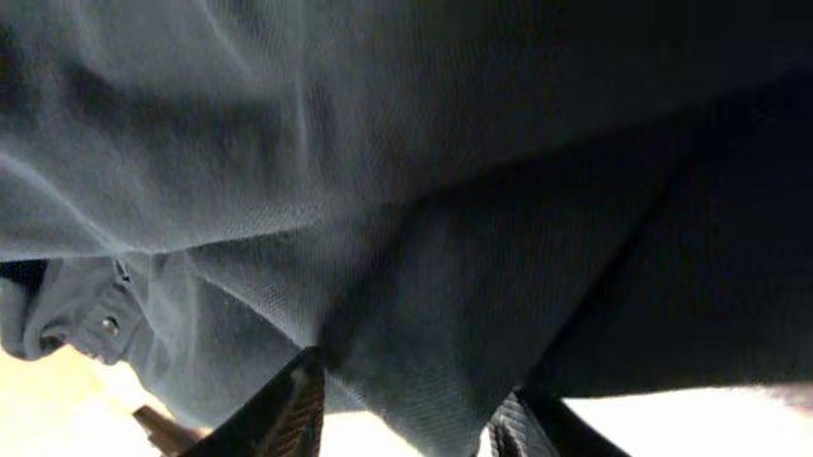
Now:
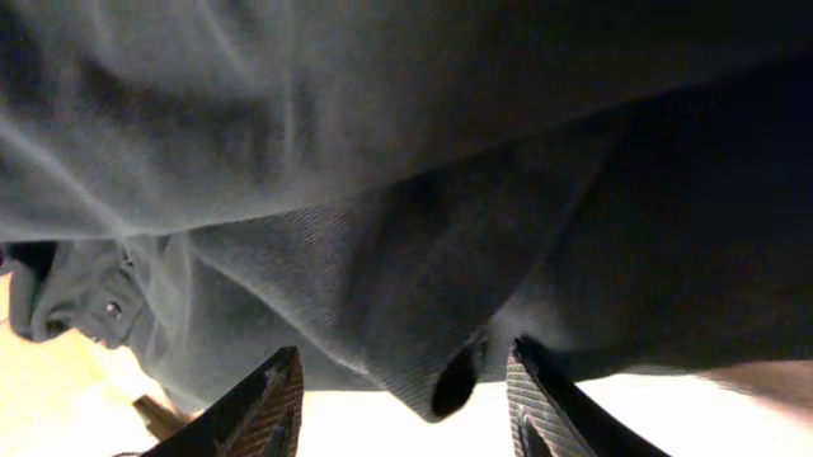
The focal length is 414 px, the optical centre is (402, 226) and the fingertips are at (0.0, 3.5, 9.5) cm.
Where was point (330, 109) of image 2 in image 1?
[351, 111]
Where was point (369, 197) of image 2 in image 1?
[385, 212]
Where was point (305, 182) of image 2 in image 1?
[323, 192]
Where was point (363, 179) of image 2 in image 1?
[391, 189]
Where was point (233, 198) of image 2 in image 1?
[239, 213]
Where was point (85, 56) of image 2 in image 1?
[70, 60]
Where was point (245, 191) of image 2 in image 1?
[254, 204]
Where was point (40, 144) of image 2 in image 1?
[22, 157]
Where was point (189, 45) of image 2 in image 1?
[184, 43]
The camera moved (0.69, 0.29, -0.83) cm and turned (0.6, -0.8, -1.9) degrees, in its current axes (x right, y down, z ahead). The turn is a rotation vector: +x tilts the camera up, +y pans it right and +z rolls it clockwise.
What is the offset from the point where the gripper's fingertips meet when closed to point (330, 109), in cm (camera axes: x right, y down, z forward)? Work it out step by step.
Match in image 1: (351, 111)
Lens distortion: small
Corrected for the turn = (351, 111) rotated by (-0.6, 0.8, 1.9) degrees = (361, 114)
Disparity in x = 361 − 330 = 31 px
Pixels from centre = 361 − 402 = -41 px
Depth = (focal length × move right − pixels from centre × move ahead) / disparity = (414 × 0.69 − (-41) × (-0.83)) / 31 = (285.66 − 34.03) / 31 = 251.63 / 31 = 8.1 cm
Right of the camera = (x − centre x) × depth / focal length = (330 − 402) × 8.1 / 414 = -1.4 cm
Down from the camera = (y − centre y) × depth / focal length = (109 − 226) × 8.1 / 414 = -2.3 cm
Offset = (right, down, depth) − fingertips = (-1.4, -2.3, 8.1) − (0.0, 3.5, 9.5) = (-1.4, -5.8, -1.4) cm
Between the fingers? no
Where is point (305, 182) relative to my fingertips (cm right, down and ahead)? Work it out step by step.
Match in image 1: (323, 192)
Lens distortion: small
Corrected for the turn = (323, 192) rotated by (-0.6, 0.8, 1.9) degrees = (330, 194)
Disparity in x = 330 − 305 = 25 px
Pixels from centre = 330 − 402 = -72 px
Depth = (focal length × move right − pixels from centre × move ahead) / disparity = (414 × 0.69 − (-72) × (-0.83)) / 25 = (285.66 − 59.76) / 25 = 225.9 / 25 = 9.0 cm
Right of the camera = (x − centre x) × depth / focal length = (305 − 402) × 9.0 / 414 = -2.1 cm
Down from the camera = (y − centre y) × depth / focal length = (182 − 226) × 9.0 / 414 = -1.0 cm
Offset = (right, down, depth) − fingertips = (-2.1, -1.0, 9.0) − (0.0, 3.5, 9.5) = (-2.1, -4.5, -0.5) cm
Between the fingers? no
